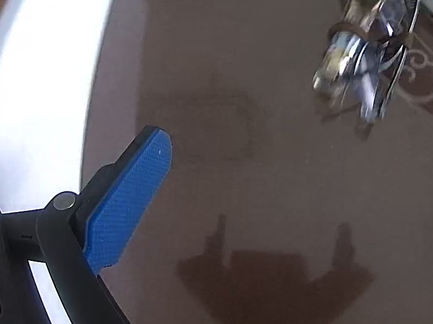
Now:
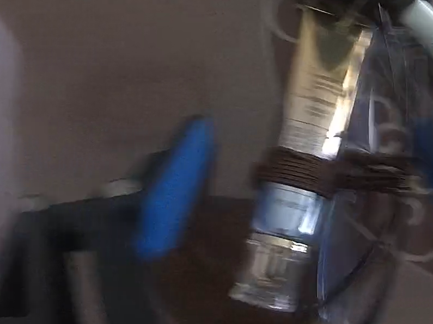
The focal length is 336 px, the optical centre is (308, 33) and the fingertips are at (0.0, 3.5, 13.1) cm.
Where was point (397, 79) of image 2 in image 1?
[404, 14]
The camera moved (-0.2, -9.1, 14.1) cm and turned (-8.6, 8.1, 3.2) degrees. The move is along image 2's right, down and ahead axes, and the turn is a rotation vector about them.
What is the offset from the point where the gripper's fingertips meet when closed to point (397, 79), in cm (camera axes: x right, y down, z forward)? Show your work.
In image 1: (404, 14)
Lens distortion: small
With the camera's turn undone = (404, 14) rotated by (8.6, -8.1, -3.2) degrees = (353, -40)
Disparity in y = -40 - 79 = -119 px
Pixels from centre = -40 - 33 = -73 px
Depth = (focal length · move down - pixels from centre · move ahead) / disparity = (336 · (-9.1) - (-73) · 14.1) / (-119) = (-3057.6 - (-1029.3)) / (-119) = -2028.3 / (-119) = 17.0 cm
Right of the camera ≈ 4.7 cm
Down from the camera ≈ 2.4 cm
From the fingertips = (right, down, depth) - fingertips = (4.7, 2.4, 17.0) - (0.0, 3.5, 13.1) = (4.7, -1.1, 3.9) cm
Would the fingertips close on that exact spot? no
